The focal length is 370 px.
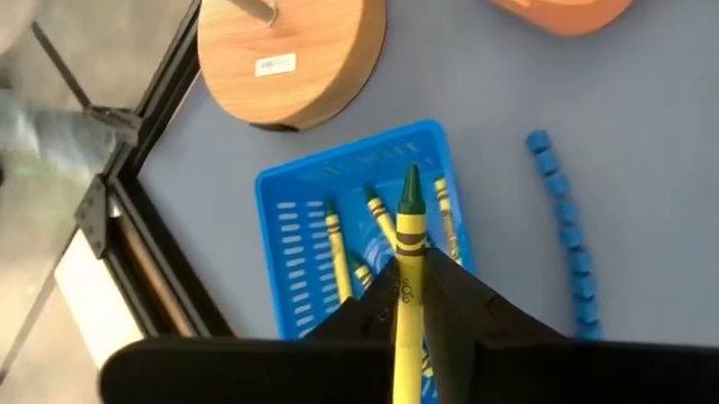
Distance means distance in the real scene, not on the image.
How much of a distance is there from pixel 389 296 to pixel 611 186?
16.2cm

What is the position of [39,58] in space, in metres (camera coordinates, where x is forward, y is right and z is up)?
(2.149, -1.925, 0.876)

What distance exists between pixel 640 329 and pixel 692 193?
6.9cm

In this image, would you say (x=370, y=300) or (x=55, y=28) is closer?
(x=370, y=300)

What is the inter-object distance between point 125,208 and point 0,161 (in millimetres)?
3095

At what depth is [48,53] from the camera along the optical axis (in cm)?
209.9

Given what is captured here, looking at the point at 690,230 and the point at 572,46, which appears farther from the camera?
the point at 572,46

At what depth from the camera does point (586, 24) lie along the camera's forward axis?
0.17 metres

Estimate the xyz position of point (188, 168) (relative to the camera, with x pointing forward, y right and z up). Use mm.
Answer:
(323, -155, 33)

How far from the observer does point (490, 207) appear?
208 millimetres

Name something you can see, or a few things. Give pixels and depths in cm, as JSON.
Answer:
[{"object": "yellow crayon", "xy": [410, 240], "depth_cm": 10.1}, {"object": "blue tray", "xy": [294, 213], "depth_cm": 22.9}]

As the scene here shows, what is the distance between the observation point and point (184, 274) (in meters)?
0.32

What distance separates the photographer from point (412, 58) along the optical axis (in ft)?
0.75

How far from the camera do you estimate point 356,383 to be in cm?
3.5

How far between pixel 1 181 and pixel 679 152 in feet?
11.36

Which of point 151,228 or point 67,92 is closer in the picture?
point 151,228

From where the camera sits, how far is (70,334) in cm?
42.5

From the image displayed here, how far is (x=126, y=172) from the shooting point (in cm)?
34.8
